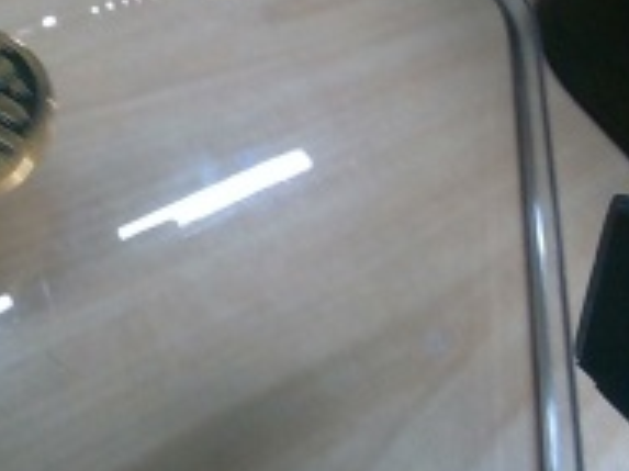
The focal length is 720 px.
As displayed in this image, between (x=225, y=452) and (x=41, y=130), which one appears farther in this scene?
(x=225, y=452)

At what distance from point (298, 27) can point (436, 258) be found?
6.7 centimetres

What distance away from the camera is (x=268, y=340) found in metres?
0.142

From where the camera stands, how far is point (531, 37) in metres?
0.207

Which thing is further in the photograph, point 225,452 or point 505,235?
point 505,235

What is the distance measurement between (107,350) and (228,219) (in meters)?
0.039

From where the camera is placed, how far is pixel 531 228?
0.176 metres

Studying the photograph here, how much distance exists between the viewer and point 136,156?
0.150 metres

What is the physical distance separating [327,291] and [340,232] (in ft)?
0.048

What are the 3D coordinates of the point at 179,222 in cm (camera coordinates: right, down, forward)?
(-2.8, -0.3, 14.7)

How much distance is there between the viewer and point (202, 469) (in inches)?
5.00

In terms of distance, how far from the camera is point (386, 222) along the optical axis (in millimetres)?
164

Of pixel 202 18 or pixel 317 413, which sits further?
pixel 202 18

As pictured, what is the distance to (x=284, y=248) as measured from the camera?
0.152 meters

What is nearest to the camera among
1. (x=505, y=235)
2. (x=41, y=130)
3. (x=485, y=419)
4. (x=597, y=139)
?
(x=41, y=130)

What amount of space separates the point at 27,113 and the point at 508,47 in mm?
138

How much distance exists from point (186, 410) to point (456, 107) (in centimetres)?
10.3

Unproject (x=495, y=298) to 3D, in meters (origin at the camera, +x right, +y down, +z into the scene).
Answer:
(0.037, 0.013, 0.164)

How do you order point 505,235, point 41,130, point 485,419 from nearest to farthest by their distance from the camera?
point 41,130 < point 485,419 < point 505,235

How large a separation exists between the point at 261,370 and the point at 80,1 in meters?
0.098

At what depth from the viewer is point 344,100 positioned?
176mm

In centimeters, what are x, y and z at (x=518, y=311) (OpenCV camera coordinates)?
(4.2, 1.6, 16.5)

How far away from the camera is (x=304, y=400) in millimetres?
139
